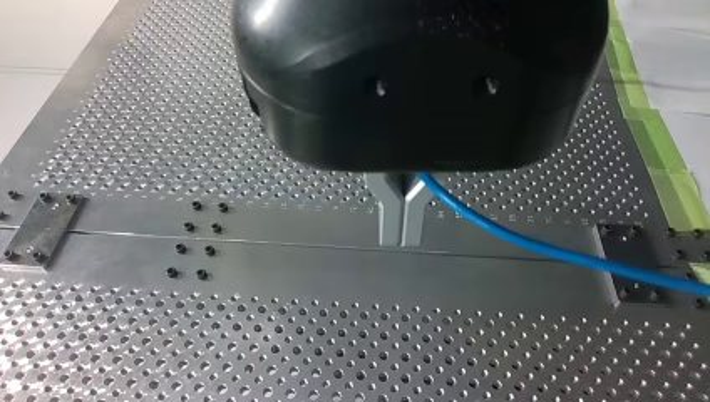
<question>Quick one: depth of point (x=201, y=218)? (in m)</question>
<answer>0.566m.</answer>
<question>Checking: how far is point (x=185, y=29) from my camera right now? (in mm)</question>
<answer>814mm.</answer>
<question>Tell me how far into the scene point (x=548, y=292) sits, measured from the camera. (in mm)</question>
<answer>511mm.</answer>
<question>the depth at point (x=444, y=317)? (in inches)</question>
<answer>19.3in.</answer>
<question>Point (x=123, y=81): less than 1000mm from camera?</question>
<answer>Yes.</answer>
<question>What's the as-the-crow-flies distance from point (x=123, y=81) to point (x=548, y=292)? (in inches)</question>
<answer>24.7in.</answer>
